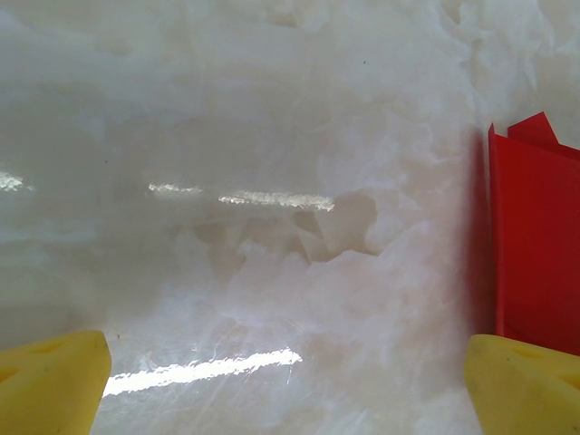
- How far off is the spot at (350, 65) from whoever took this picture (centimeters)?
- 13.4 centimeters
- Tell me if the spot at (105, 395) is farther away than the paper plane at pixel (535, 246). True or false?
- False
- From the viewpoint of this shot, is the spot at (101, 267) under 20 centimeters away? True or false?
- True
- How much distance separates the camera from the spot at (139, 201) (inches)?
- 4.2 inches
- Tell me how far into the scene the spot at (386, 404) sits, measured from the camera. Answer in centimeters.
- 16.8 centimeters
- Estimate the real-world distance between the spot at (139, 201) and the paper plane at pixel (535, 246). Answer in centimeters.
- 19.2 centimeters
